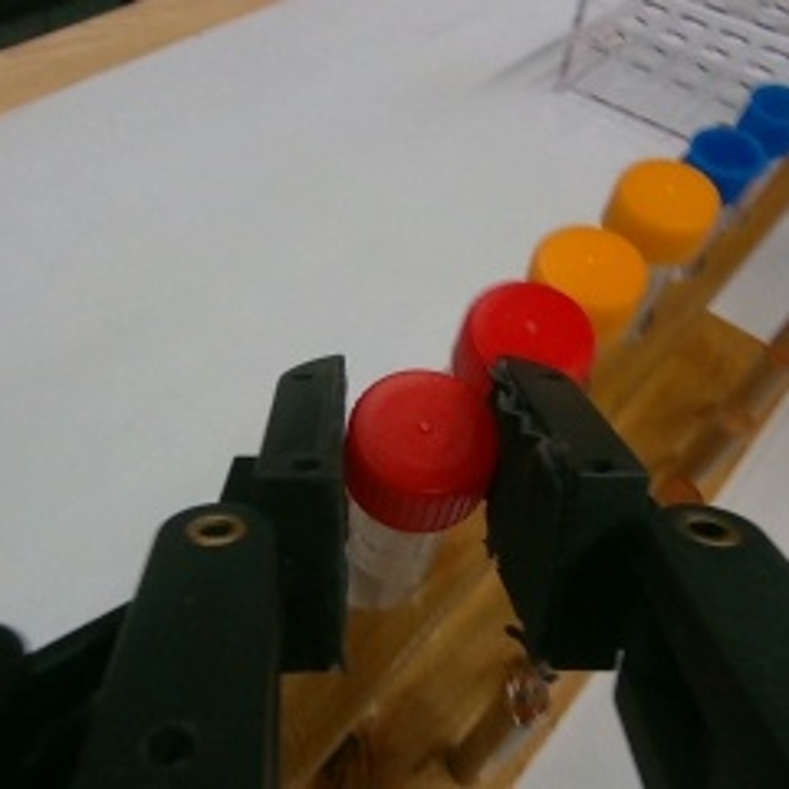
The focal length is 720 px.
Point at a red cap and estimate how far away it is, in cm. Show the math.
Position in the image: (422, 432)
Endpoints: (420, 373), (420, 530)
Span in pixels = 530 - 373 = 157 px
True span ≈ 2.0 cm
Distance = focal length * true span / span in pixels = 720 * 2.0 / 157 = 9.2 cm
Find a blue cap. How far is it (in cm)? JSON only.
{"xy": [780, 113], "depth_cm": 17.2}
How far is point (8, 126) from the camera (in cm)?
36.2
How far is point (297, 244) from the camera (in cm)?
31.6
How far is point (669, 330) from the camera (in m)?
0.175
